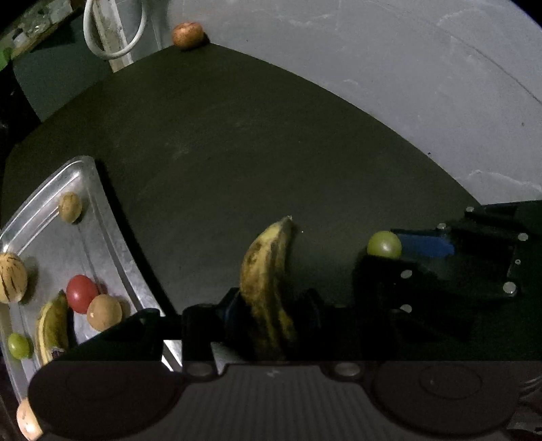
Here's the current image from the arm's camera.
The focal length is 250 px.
How far off is the banana at x=266, y=288 from the dark table at x=237, y=153? Tell me briefly.

It comes to 145 mm.

the camera and pixel x=443, y=175 more than 100 mm apart?

Yes

I want to know how far the banana at x=266, y=288 is from the camera. Tell me briefly.

Roughly 141 mm.

camera to pixel x=398, y=185 longer than camera to the metal tray at x=102, y=217?

Yes

